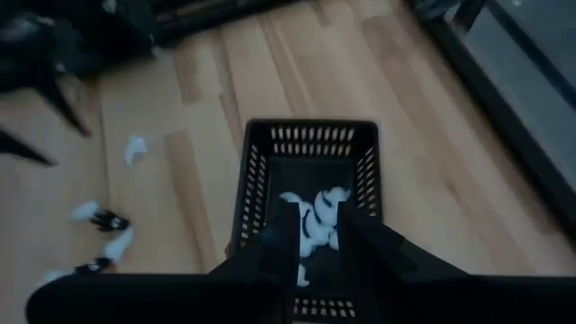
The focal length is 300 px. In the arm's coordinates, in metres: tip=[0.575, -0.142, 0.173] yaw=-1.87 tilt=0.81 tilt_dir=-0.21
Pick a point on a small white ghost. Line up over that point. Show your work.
Small white ghost: pixel (137, 148)
Spot straight below the gripper: (318, 264)
Gap right in the image ≈ -0.186 m
Gap up in the image ≈ 0.117 m
Image right, in the arm's axes = (cos(yaw), sin(yaw)) = (cos(-1.87), sin(-1.87)) = (-0.295, -0.956)
Image up, in the arm's axes = (-sin(yaw), cos(yaw)) = (0.956, -0.295)
Move = gap right × image right + gap up × image up = -0.186 × (-0.295, -0.956) + 0.117 × (0.956, -0.295) = (0.167, 0.143) m
New position = tip + move = (0.575, -0.142) + (0.167, 0.143) = (0.742, 0.001) m
Length of the move = √(0.167² + 0.143²) = 0.220 m
Lined up already (within 0.02 m)? 0.220 ≥ 0.02, so no
